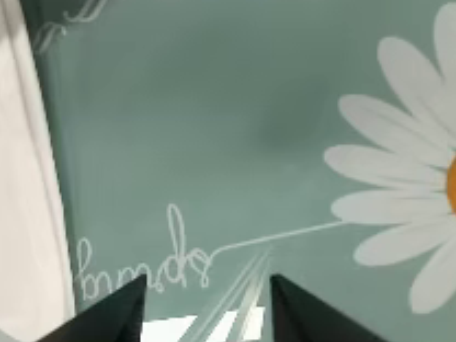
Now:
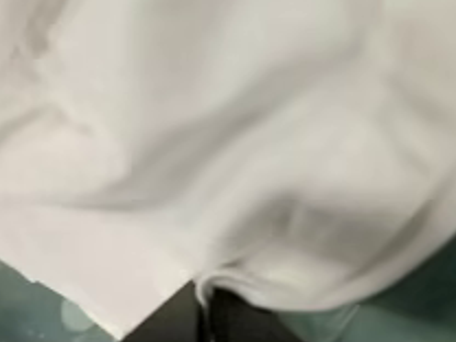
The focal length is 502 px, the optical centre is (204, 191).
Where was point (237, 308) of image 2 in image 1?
on the gripper
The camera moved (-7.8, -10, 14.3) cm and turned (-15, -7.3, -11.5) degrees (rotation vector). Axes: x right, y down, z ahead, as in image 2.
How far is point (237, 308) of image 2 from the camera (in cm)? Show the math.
Match in image 1: it moves with the camera, so can't triangulate
Depth ≈ 15.9 cm
